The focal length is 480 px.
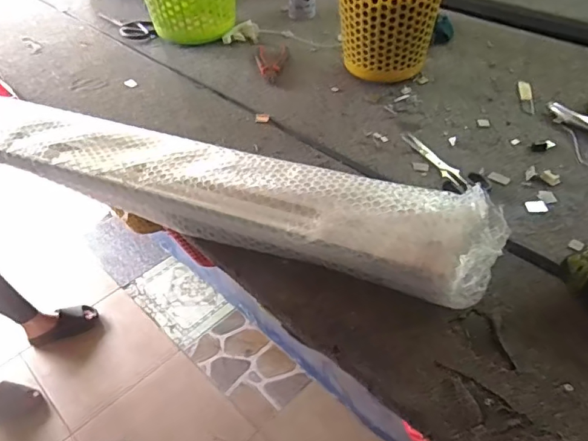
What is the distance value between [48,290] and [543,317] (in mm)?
1876

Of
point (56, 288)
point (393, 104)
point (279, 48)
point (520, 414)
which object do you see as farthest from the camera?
point (56, 288)

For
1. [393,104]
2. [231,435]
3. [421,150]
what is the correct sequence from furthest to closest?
[231,435]
[393,104]
[421,150]

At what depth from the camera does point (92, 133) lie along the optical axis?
0.735 metres

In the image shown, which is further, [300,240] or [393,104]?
[393,104]

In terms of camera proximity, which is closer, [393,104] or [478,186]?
[478,186]

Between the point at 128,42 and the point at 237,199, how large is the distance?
0.676m

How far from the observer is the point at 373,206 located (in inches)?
21.55

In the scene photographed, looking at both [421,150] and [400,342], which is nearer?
[400,342]

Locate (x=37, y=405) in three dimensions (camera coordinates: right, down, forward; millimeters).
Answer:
(-821, 590, 1561)

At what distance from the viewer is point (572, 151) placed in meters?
0.725

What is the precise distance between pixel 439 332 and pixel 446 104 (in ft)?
1.524

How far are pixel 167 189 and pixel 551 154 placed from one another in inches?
22.16

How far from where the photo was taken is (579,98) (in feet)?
2.766

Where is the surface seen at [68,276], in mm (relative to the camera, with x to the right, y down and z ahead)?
(-930, 229, 1996)

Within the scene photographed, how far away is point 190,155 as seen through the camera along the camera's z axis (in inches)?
26.35

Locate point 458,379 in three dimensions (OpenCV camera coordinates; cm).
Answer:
(16.6, 16.0, 48.6)

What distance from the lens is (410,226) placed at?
531 mm

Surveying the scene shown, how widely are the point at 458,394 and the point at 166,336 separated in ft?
4.658

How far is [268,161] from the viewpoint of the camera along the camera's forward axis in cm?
63.3

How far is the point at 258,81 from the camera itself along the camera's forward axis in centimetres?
92.4

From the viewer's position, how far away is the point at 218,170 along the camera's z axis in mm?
636

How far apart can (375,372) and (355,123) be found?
450mm
